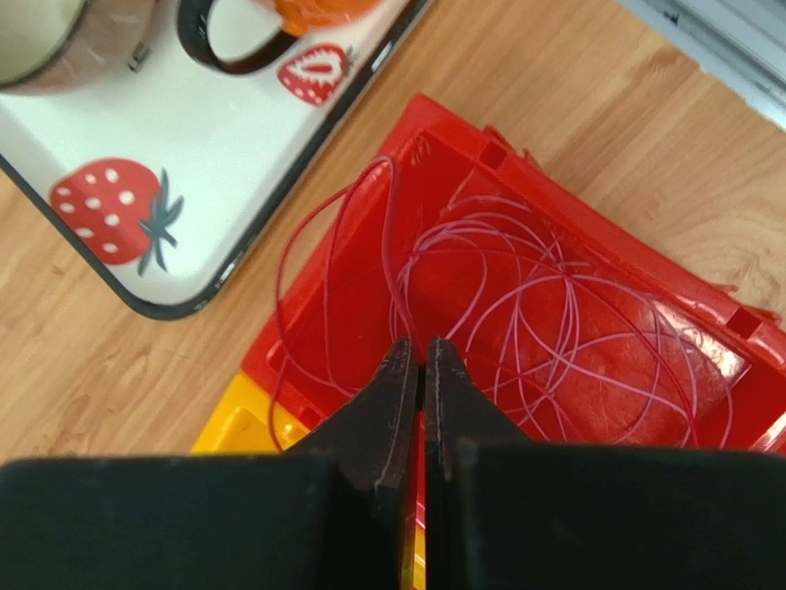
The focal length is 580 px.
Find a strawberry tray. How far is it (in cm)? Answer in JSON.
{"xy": [159, 159], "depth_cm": 31.6}
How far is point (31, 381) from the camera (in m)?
0.357
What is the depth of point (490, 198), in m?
0.253
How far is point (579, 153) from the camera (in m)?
0.251
